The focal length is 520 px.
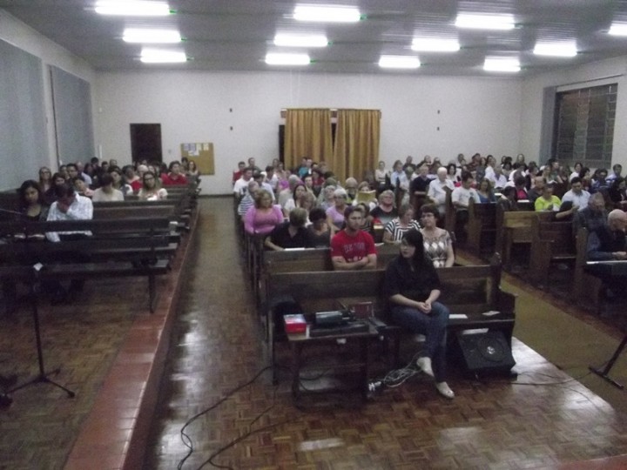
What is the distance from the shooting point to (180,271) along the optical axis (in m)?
5.80

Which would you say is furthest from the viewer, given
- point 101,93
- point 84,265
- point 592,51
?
point 101,93

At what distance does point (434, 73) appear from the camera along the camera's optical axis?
15.2 m

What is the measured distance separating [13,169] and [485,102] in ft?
43.4

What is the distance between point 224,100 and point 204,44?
13.5ft

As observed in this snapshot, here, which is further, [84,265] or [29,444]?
[84,265]

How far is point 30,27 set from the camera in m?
8.87

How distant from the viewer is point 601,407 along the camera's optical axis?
10.9 feet

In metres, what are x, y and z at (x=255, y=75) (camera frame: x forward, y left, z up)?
(14.81, 1.65, 4.55)

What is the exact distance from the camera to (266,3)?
24.5ft

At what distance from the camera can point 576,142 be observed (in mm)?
14117

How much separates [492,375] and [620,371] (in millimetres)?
1011

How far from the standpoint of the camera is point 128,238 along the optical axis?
14.5ft

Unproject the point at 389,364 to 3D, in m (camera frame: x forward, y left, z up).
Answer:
(3.96, -0.58, -0.98)

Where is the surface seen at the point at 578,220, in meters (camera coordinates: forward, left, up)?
(5.93, -3.02, 0.16)

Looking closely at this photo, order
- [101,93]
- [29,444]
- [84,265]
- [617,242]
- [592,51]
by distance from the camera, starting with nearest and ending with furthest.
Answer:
[29,444]
[84,265]
[617,242]
[592,51]
[101,93]

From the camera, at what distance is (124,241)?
4.40 metres

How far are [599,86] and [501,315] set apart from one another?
11.6 m

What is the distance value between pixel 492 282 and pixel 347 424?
1.73m

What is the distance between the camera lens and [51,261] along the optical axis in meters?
4.64

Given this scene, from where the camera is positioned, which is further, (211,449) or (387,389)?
(387,389)

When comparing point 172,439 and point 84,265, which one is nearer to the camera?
point 172,439

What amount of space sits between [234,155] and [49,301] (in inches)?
423
